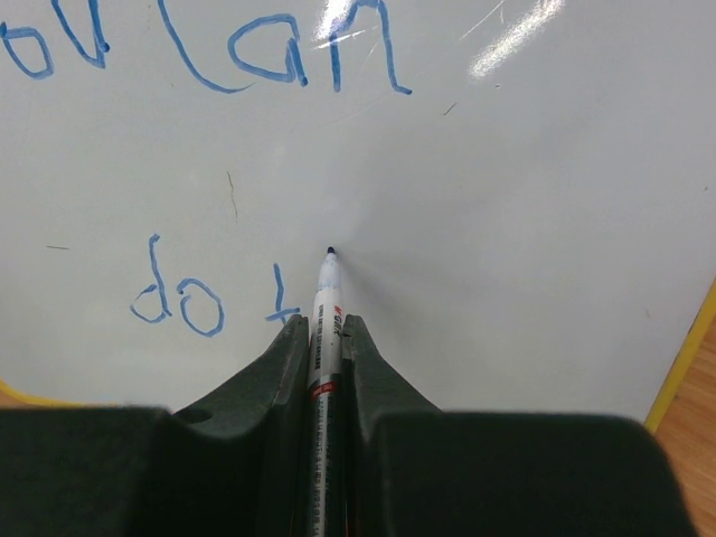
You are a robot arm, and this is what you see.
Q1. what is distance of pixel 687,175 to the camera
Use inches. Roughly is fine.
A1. Maybe 6 inches.

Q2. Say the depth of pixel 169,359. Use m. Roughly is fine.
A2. 0.24 meters from the camera.

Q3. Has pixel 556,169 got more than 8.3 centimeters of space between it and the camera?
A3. yes

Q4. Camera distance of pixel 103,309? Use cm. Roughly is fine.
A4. Close to 23 centimeters.

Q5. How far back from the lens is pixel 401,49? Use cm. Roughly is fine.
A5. I'd estimate 15 centimeters.

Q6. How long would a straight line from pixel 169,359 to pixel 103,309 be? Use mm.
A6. My estimate is 40 millimeters.

